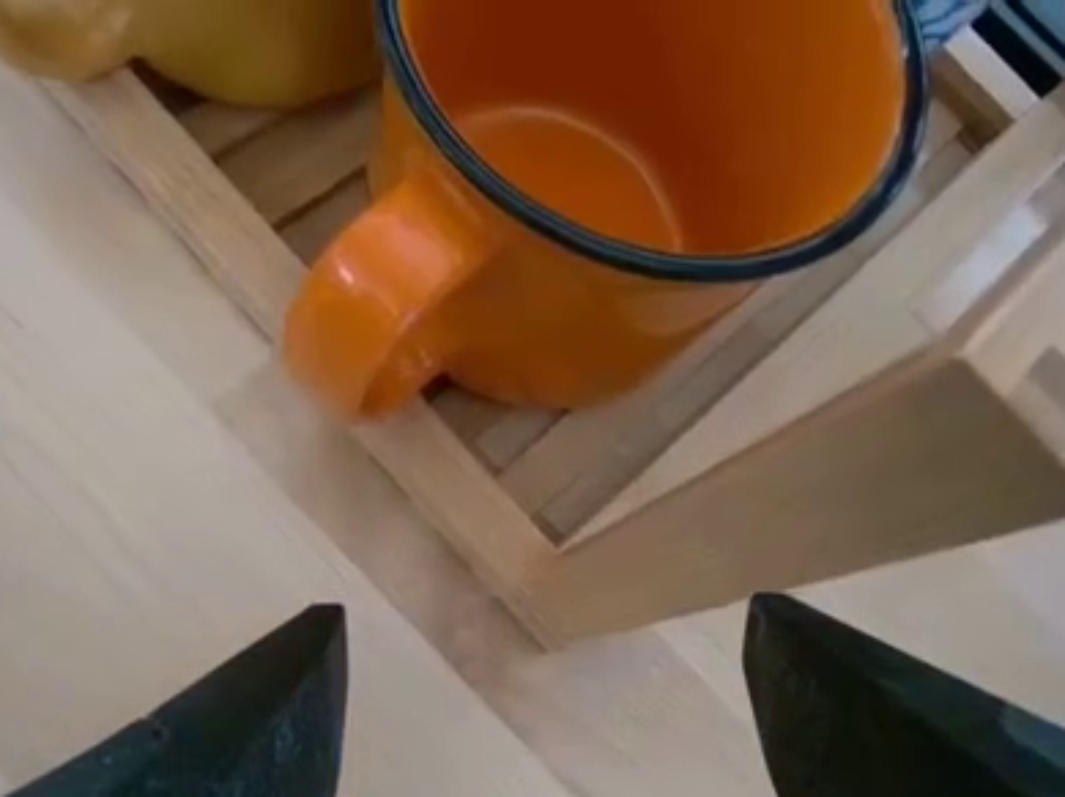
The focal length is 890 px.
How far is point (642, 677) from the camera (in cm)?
23.9
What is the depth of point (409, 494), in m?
0.232
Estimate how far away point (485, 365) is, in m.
0.216
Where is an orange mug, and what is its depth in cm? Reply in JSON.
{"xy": [644, 138], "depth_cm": 24.9}
